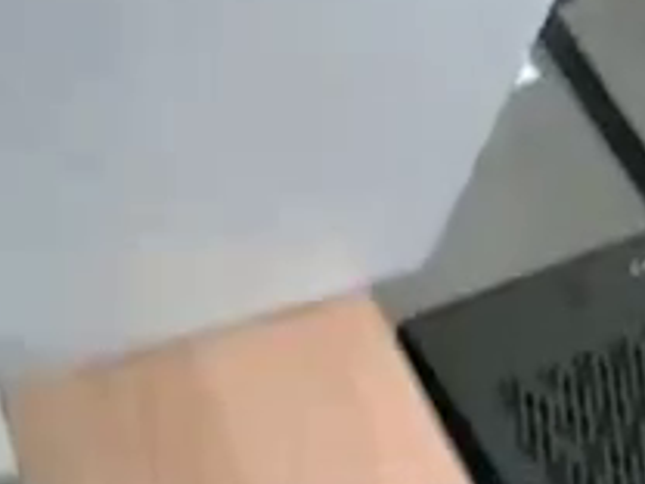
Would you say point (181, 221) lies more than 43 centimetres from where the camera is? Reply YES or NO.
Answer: NO
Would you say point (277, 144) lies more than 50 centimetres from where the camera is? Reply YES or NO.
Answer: NO
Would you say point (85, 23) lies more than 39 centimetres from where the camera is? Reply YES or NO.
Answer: NO
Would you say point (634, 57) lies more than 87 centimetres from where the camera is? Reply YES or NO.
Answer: YES
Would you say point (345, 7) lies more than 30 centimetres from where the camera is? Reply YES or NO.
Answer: NO
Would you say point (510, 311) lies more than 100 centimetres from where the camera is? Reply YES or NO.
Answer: NO
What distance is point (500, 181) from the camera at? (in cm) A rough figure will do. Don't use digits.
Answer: one hundred fifty-three centimetres
